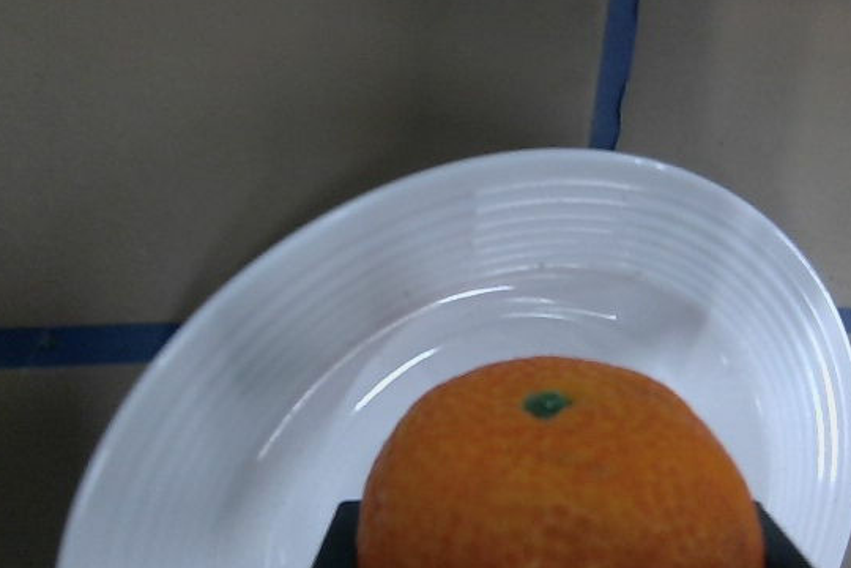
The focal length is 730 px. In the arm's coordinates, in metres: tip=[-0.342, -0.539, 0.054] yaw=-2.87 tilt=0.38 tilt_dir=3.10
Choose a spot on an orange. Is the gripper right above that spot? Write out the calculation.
Orange: at (552, 504)
Going straight down, the gripper lands at: (454, 421)
Gap right in the image ≈ -0.018 m (measured parallel to the ground, though from here the point appears right of the landing spot)
Gap up in the image ≈ 0.033 m (measured parallel to the ground, though from here the point appears below the landing spot)
Image right, in the arm's axes = (cos(yaw), sin(yaw)) = (cos(-2.87), sin(-2.87)) = (-0.963, -0.268)
Image up, in the arm's axes = (-sin(yaw), cos(yaw)) = (0.268, -0.963)
Move = gap right * image right + gap up * image up = -0.018 * (-0.963, -0.268) + 0.033 * (0.268, -0.963) = (0.026, -0.027) m
New position = tip + move = (-0.342, -0.539) + (0.026, -0.027) = (-0.316, -0.566) m
Distance to move = sqrt(0.026^2 + (-0.027)^2) = 0.037 m
Lined up (within 0.02 m)? 0.037 >= 0.02, so no
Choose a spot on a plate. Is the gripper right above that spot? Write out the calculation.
Plate: at (618, 259)
Going straight down, the gripper lands at: (454, 421)
Gap right in the image ≈ 0.037 m
Gap up in the image ≈ 0.051 m
Image right, in the arm's axes = (cos(yaw), sin(yaw)) = (cos(-2.87), sin(-2.87)) = (-0.963, -0.268)
Image up, in the arm's axes = (-sin(yaw), cos(yaw)) = (0.268, -0.963)
Move = gap right * image right + gap up * image up = 0.037 * (-0.963, -0.268) + 0.051 * (0.268, -0.963) = (-0.022, -0.059) m
New position = tip + move = (-0.342, -0.539) + (-0.022, -0.059) = (-0.364, -0.598) m
Distance to move = sqrt((-0.022)^2 + (-0.059)^2) = 0.063 m
Lined up (within 0.02 m)? 0.063 >= 0.02, so no
